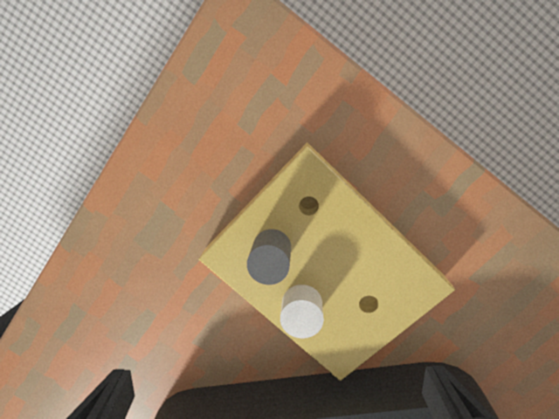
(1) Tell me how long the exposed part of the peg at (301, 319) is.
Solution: 0.016 metres
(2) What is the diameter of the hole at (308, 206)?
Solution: 0.010 metres
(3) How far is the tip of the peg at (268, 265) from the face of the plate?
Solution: 0.022 metres
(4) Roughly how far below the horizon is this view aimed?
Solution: 73 deg
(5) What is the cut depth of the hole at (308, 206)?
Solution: 0.012 metres
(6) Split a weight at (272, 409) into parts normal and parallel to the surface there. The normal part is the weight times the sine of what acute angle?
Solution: 0 deg
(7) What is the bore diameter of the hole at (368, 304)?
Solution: 0.011 metres
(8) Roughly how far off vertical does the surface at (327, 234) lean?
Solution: 90 deg
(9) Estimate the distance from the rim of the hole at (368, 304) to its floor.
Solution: 0.008 metres
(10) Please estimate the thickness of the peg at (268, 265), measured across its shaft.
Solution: 0.020 metres
